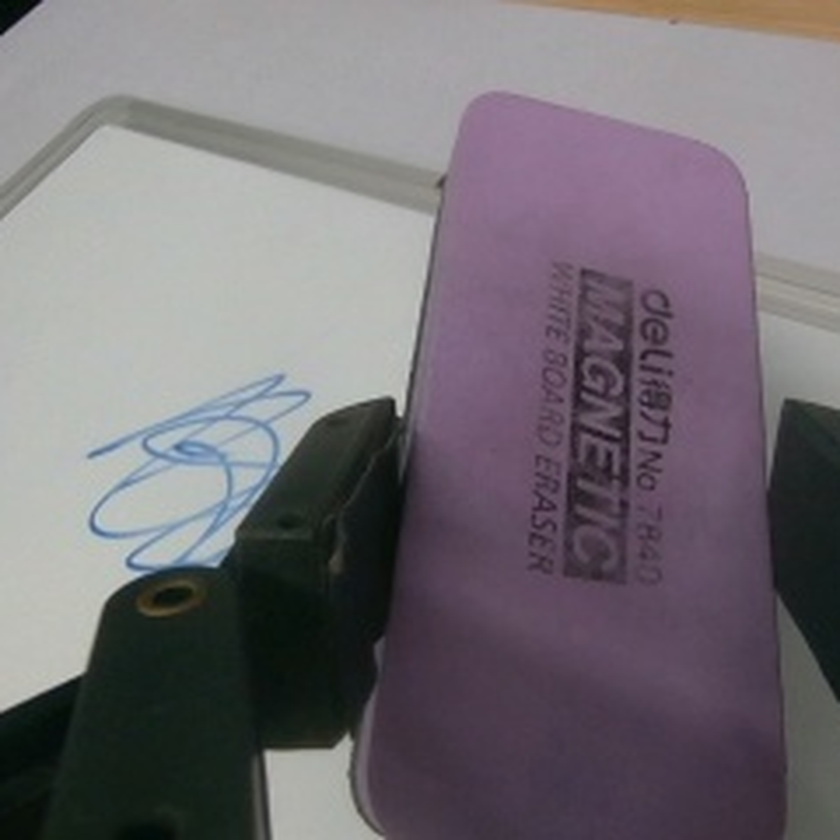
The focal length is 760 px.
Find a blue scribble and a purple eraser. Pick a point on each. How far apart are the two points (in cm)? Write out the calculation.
Blue scribble: at (208, 449), depth ≈ 22.6 cm
Purple eraser: at (575, 719), depth ≈ 7.9 cm
Difference in the image plane ≈ 9.9 cm
Depth difference = 22.6 − 7.9 = 14.7 cm
Total distance = √(difference in the image plane² + depth difference²) = √(9.9² + 14.7²) = 17.7 cm
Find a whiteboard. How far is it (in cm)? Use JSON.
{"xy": [180, 285], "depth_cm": 27.0}
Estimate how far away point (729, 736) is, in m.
0.081
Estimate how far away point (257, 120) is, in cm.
33.0
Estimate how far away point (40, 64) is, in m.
0.420
